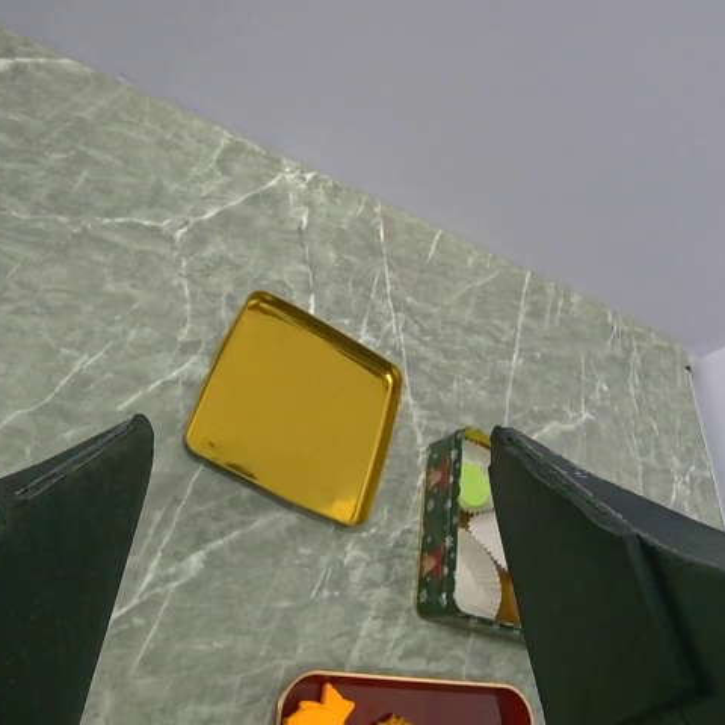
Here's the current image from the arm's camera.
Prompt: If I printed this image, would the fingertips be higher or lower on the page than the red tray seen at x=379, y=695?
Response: The fingertips are higher in the image.

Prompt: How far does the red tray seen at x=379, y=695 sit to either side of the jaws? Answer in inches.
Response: 1.4 inches right.

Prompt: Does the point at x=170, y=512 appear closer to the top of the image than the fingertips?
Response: No.

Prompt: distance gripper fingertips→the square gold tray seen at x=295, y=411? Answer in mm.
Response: Estimated at 387 millimetres.

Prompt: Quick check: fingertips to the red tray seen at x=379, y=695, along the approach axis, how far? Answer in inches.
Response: That'd be 0.5 inches.

